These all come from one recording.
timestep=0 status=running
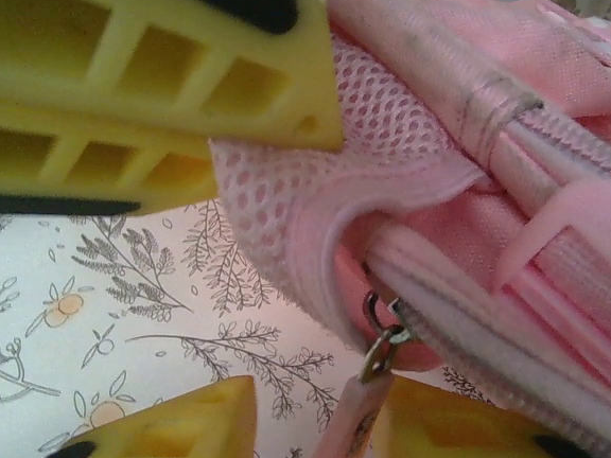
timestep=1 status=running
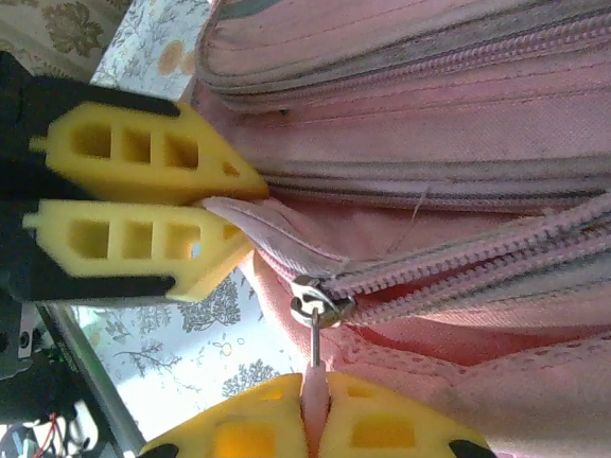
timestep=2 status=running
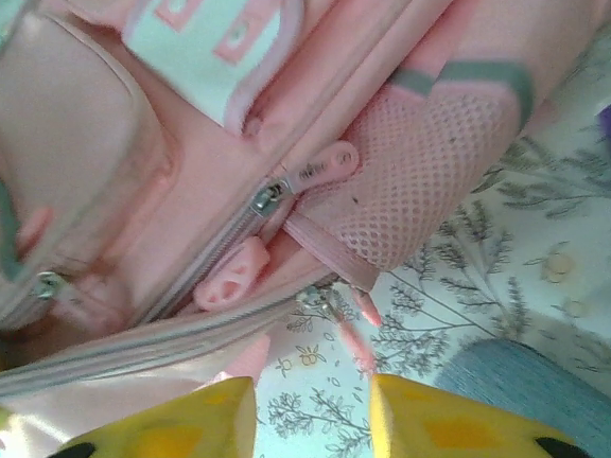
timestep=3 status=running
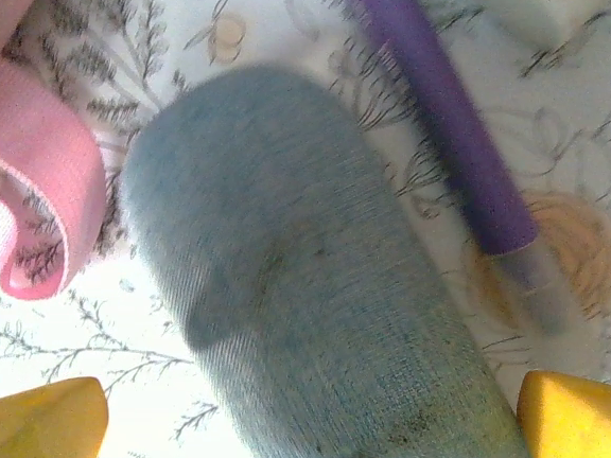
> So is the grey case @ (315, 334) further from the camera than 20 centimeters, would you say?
No
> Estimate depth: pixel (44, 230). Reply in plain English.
The distance between the lens and pixel (44, 230) is 13.9 centimeters.
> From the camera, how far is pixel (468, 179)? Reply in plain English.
Pixel (468, 179) is at a depth of 10.1 centimeters.
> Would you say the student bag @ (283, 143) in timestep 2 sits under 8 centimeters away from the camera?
No
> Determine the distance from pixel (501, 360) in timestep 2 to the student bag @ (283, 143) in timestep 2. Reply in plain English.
The student bag @ (283, 143) in timestep 2 lies at a distance from pixel (501, 360) in timestep 2 of about 12.1 centimeters.
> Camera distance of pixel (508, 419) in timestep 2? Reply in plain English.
The distance from the camera to pixel (508, 419) in timestep 2 is 6.8 centimeters.
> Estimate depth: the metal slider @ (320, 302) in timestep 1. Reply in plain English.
The camera sees the metal slider @ (320, 302) in timestep 1 at a depth of 9.3 centimeters.
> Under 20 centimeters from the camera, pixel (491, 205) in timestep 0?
Yes
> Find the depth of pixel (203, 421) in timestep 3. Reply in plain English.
Along the camera's viewing axis, pixel (203, 421) in timestep 3 is 13.5 centimeters out.
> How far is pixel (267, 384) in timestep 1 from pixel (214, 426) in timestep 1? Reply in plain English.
The Euclidean distance from pixel (267, 384) in timestep 1 to pixel (214, 426) in timestep 1 measures 1.8 centimeters.
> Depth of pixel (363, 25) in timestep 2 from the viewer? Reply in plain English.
Pixel (363, 25) in timestep 2 has a depth from the camera of 17.4 centimeters.
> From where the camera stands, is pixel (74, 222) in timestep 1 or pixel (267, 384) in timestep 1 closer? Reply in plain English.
Out of pixel (74, 222) in timestep 1 and pixel (267, 384) in timestep 1, closest to the camera is pixel (267, 384) in timestep 1.
